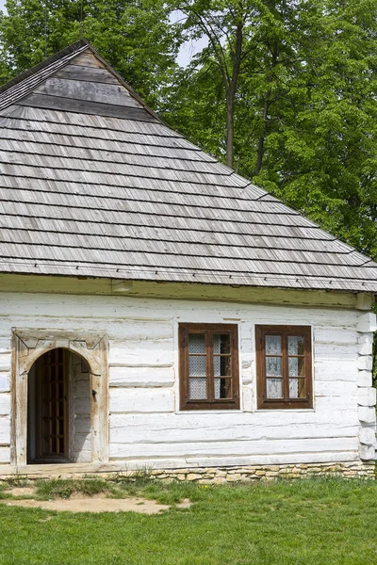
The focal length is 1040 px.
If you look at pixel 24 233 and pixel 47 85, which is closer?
pixel 24 233

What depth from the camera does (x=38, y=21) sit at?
2664cm

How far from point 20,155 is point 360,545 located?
7262 millimetres

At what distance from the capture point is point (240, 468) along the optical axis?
45.6 feet

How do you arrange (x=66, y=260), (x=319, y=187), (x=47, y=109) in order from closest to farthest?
(x=66, y=260) → (x=47, y=109) → (x=319, y=187)

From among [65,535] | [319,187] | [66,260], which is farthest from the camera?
[319,187]

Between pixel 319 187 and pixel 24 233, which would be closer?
pixel 24 233

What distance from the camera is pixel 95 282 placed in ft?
43.3

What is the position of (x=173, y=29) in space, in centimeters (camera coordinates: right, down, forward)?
(-35, -606, 2484)

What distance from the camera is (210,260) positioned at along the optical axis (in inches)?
541

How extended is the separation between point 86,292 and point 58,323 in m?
0.53

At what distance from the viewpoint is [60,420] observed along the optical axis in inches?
582

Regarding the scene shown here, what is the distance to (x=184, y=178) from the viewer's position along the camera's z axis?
15148 millimetres

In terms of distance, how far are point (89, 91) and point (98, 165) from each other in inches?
68.9

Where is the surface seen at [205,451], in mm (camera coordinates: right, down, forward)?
(230, 2233, 13703)

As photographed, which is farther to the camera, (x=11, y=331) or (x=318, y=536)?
(x=11, y=331)

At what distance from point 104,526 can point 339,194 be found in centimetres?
1670

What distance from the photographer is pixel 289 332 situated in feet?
47.2

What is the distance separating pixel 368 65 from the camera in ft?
84.7

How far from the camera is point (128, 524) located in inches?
406

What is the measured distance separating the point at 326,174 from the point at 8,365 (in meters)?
13.2

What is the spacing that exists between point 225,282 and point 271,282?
2.32 ft

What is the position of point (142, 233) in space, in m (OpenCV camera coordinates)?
(-0.60, -0.65, 13.70)
